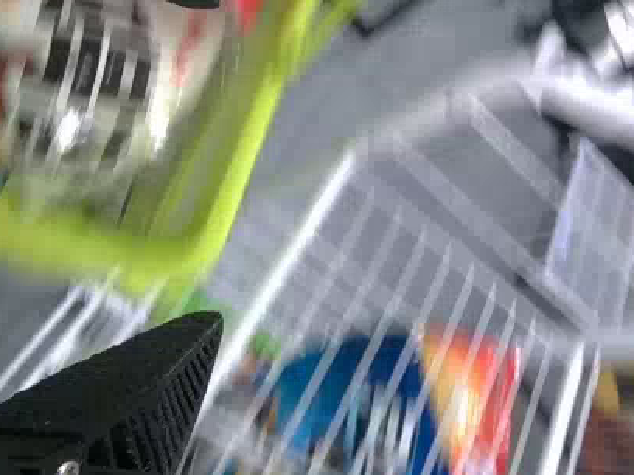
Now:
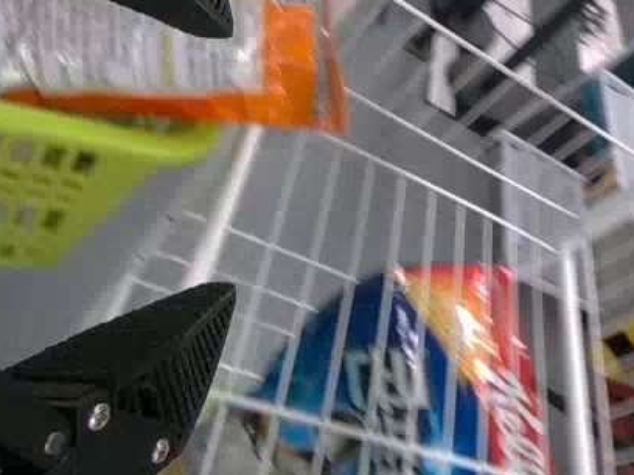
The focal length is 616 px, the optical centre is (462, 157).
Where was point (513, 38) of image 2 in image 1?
[624, 48]
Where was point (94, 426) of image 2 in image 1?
on the gripper
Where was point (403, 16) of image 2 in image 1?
[522, 0]
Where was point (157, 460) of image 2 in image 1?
on the gripper
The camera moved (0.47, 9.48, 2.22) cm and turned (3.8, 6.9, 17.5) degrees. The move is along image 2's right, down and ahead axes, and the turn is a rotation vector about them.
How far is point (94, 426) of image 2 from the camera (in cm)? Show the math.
In image 1: it moves with the camera, so can't triangulate
Depth ≈ 10.1 cm
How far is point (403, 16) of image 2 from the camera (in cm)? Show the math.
In image 1: (522, 0)
Lens distortion: small
With the camera's turn undone = (522, 0) rotated by (-3.8, -6.9, -17.5) degrees = (405, 43)
Shift in y = 43 - 16 = 27 px
Pixels from centre = 43 - 157 = -114 px
Depth = (focal length * move down - pixels from centre * move ahead) / shift = (616 * 9.48 - (-114) * 2.22) / 27 = (5839.68 - (-253.08)) / 27 = 6092.76 / 27 = 225.7 cm
